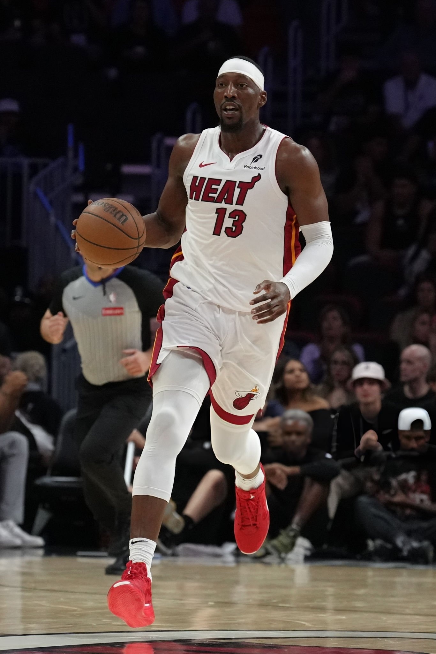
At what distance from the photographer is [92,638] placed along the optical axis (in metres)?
7.70

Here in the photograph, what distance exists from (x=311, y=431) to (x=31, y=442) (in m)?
2.72

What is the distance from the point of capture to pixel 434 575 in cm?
1362

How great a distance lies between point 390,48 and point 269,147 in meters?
20.5

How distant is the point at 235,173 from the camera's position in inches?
357

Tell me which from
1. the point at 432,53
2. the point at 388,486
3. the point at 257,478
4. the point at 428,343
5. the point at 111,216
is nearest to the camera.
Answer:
the point at 111,216

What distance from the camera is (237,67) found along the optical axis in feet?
30.1

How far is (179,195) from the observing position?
973 centimetres

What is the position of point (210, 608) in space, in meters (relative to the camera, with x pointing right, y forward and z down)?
(-0.03, 9.73, 1.28)

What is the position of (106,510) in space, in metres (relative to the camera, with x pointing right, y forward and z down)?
(-0.71, 13.55, 1.16)

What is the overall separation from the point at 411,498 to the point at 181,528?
1797 millimetres

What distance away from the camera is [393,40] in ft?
96.6

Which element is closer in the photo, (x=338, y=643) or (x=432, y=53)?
(x=338, y=643)

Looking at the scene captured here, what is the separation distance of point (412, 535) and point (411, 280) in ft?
23.5

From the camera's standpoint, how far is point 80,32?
29656 mm

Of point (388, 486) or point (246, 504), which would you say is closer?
point (246, 504)

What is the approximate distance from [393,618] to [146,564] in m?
1.77

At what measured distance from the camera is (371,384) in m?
16.4

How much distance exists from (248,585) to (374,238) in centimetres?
1171

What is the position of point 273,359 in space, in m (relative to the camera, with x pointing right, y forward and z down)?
(0.24, 9.30, 0.14)

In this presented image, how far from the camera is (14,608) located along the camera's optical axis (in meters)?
9.41

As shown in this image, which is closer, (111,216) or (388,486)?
(111,216)

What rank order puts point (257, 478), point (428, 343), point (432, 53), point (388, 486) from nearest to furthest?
point (257, 478), point (388, 486), point (428, 343), point (432, 53)
